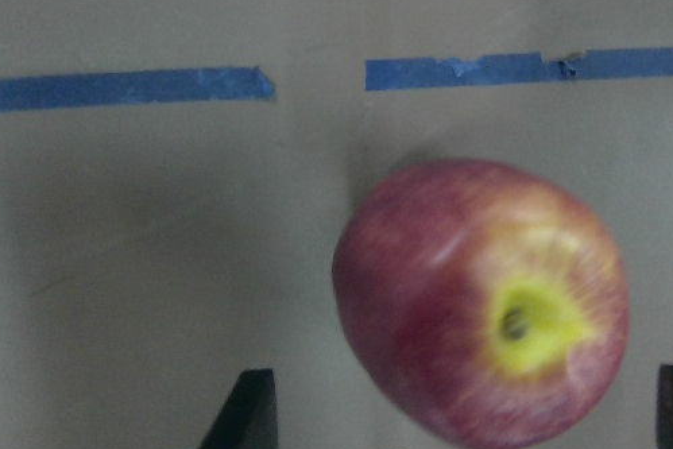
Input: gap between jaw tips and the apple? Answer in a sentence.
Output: The apple is 26 millimeters away.
